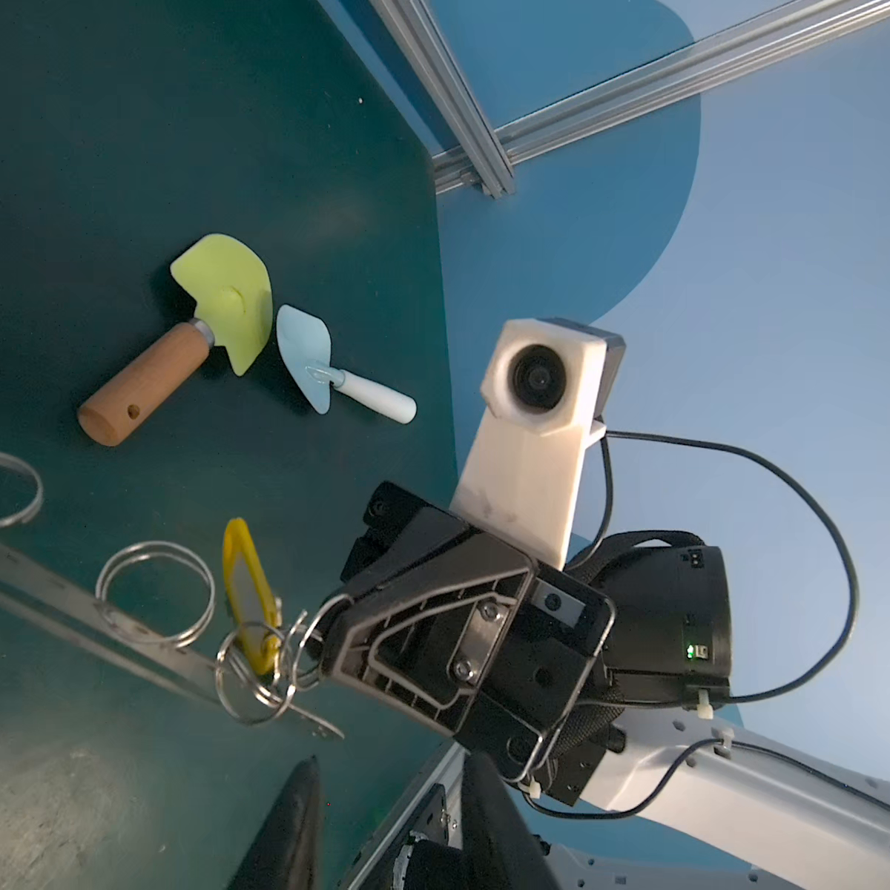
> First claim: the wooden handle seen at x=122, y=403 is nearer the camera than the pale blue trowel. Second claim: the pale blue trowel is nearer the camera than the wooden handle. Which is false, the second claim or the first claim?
the second claim
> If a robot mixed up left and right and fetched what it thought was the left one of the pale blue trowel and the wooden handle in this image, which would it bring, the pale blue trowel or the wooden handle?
the pale blue trowel
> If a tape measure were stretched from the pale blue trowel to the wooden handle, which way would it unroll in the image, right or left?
left
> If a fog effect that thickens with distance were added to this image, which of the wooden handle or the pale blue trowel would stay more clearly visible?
the wooden handle
